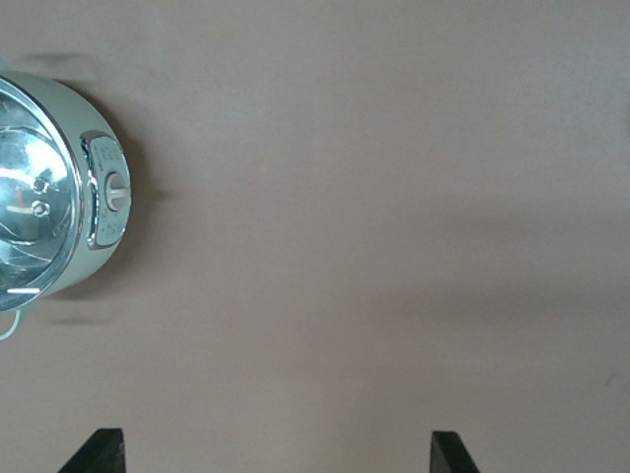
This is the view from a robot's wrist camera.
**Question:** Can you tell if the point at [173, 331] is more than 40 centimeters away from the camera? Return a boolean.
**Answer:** true

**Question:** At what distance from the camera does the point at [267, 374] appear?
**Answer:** 65.4 centimeters

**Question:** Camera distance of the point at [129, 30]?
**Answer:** 59.5 centimeters

